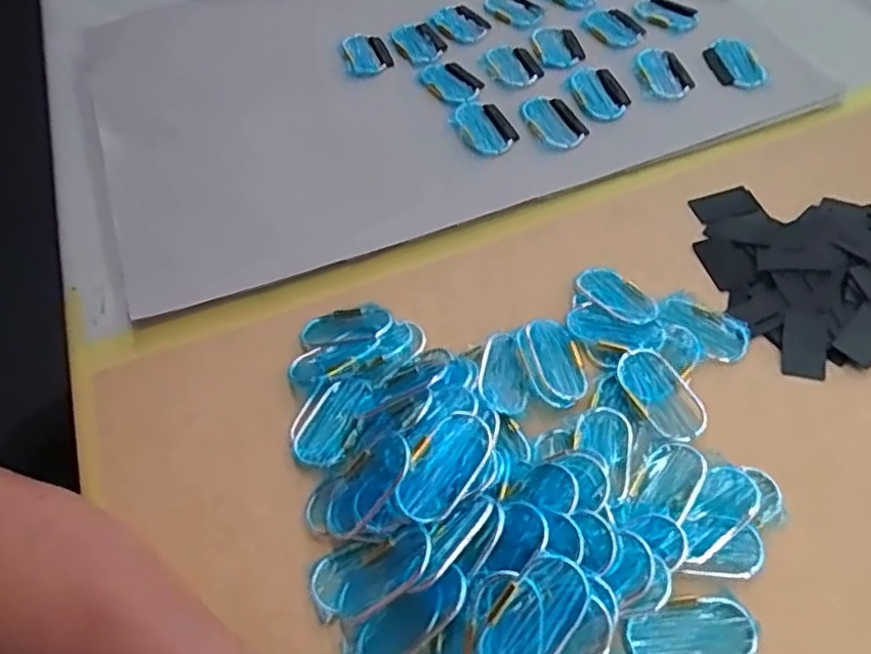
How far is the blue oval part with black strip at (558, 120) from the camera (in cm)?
51.5
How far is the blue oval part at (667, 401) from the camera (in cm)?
37.7
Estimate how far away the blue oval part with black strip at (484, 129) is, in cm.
51.2
